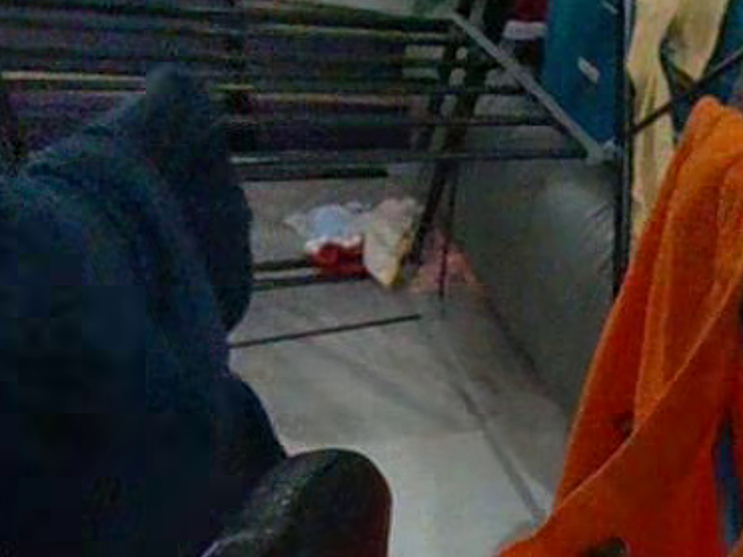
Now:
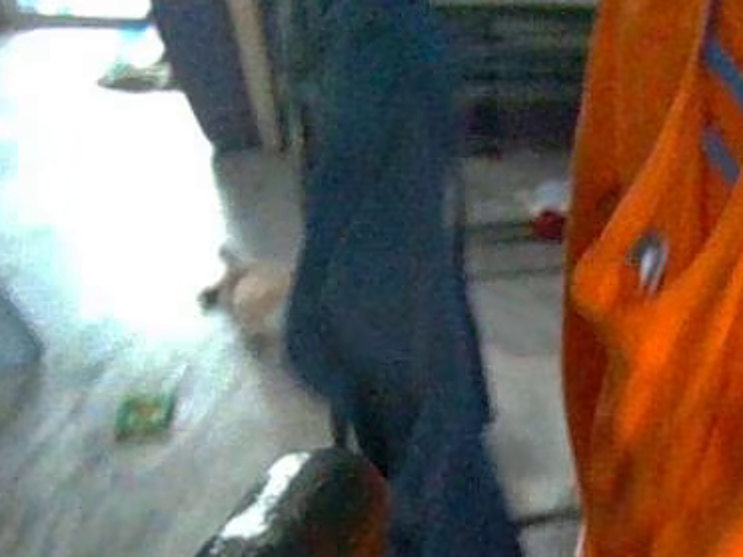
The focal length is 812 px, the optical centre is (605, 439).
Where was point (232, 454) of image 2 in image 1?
out of view
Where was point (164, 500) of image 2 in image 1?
out of view
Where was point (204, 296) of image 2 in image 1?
out of view
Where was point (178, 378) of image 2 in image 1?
out of view
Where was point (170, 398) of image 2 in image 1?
out of view
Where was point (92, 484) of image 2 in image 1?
out of view
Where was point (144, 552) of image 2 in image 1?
out of view
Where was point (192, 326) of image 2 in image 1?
out of view
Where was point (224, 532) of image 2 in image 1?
on the gripper
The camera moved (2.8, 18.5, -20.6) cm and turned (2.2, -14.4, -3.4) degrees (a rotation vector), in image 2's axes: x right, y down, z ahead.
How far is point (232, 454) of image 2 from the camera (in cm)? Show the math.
In image 1: out of view, so can't triangulate
Depth by eye ~ 118.6 cm
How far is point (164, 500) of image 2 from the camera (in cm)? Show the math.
In image 1: out of view, so can't triangulate
Depth by eye ~ 110.8 cm
